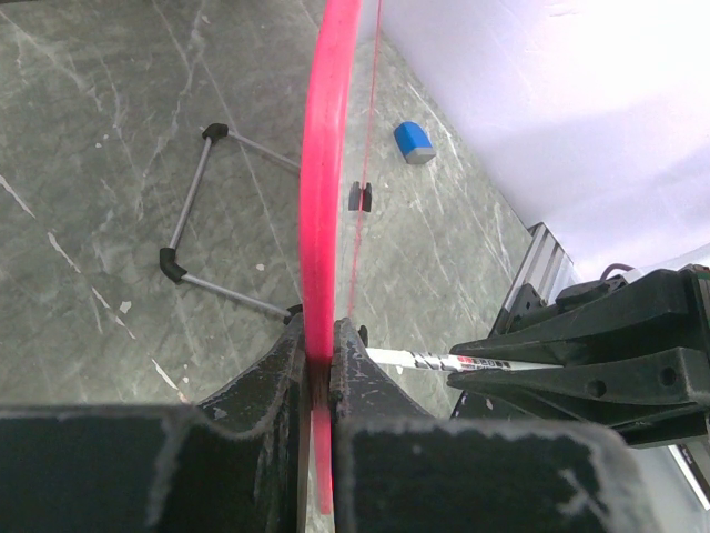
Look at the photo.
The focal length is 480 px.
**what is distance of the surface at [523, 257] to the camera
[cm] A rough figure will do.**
It's 72 centimetres away.

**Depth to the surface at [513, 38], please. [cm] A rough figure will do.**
70 centimetres, roughly.

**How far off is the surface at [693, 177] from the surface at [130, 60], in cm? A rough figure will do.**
approx 73 centimetres

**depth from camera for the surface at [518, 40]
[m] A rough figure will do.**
The surface at [518, 40] sits about 0.70 metres away.

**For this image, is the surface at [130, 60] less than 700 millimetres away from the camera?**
Yes.

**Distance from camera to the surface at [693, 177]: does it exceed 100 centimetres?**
No.

